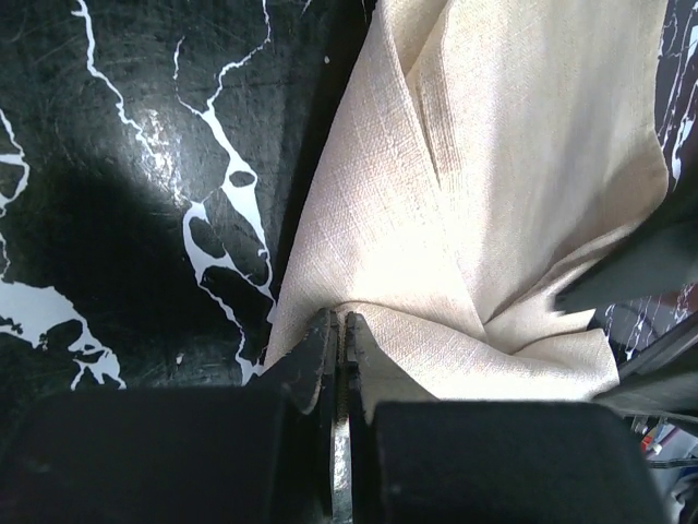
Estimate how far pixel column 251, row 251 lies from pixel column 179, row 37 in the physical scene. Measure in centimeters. 6
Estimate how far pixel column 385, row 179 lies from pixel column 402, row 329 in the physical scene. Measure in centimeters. 6
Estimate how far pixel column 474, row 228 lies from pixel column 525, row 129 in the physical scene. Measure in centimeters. 5
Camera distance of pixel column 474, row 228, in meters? 0.19
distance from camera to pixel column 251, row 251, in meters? 0.13
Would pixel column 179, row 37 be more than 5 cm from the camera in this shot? yes
